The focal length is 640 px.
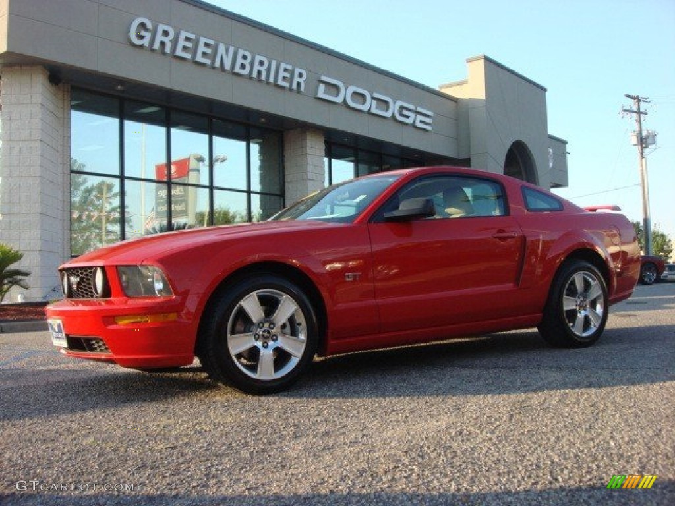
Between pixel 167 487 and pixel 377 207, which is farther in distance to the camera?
pixel 377 207

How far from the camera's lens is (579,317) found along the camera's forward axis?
5.37 m

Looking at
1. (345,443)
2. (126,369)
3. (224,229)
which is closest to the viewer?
(345,443)

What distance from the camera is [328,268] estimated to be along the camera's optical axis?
408 cm

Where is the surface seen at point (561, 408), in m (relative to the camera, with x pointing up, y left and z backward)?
(-0.79, -1.13, -3.22)

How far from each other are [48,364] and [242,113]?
12126 millimetres

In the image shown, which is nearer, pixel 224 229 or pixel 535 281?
pixel 224 229

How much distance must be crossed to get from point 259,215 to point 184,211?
2.56 metres

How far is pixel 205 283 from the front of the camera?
3.67 metres

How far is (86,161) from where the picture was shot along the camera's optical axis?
1431cm

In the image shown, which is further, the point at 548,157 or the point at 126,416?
the point at 548,157

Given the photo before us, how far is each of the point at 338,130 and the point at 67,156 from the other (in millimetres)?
7669

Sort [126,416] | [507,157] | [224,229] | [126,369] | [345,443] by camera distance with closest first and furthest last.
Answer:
[345,443] → [126,416] → [224,229] → [126,369] → [507,157]

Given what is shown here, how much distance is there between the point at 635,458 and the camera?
97.4 inches

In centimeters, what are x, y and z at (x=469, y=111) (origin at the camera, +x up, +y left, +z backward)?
(522, -483, -2347)

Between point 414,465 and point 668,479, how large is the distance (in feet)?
2.94

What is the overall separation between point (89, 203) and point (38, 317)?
4328 millimetres

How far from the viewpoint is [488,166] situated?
23.2m

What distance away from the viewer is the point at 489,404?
3357 mm

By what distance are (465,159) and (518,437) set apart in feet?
71.7

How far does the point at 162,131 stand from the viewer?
15.8 metres

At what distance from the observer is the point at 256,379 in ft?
12.2

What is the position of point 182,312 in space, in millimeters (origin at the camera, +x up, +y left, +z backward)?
(-338, 876, -3621)
